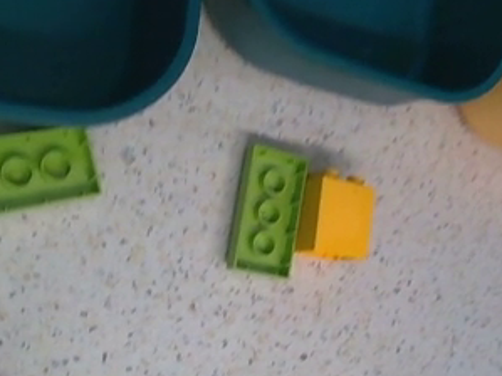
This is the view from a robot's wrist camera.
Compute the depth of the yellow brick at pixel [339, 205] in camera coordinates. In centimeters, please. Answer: Close to 32.8 centimeters.
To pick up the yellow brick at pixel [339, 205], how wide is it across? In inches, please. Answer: Around 1.5 inches, I'd say.
